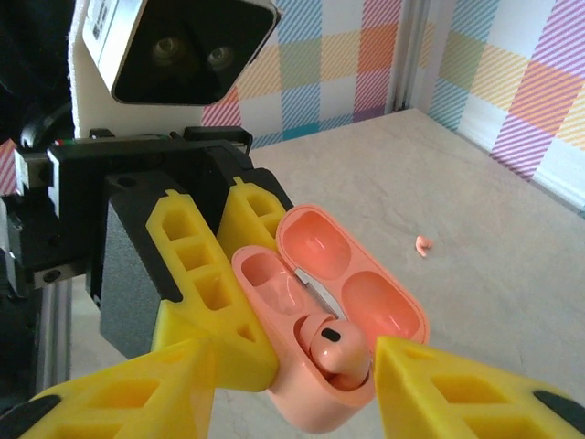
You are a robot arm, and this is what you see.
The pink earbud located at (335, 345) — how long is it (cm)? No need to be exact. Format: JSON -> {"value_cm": 2}
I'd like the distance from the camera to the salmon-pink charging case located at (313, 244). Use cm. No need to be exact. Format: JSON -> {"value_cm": 12}
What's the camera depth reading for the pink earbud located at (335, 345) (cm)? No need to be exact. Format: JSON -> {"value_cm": 10}
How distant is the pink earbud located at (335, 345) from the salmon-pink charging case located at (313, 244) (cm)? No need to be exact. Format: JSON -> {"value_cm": 4}
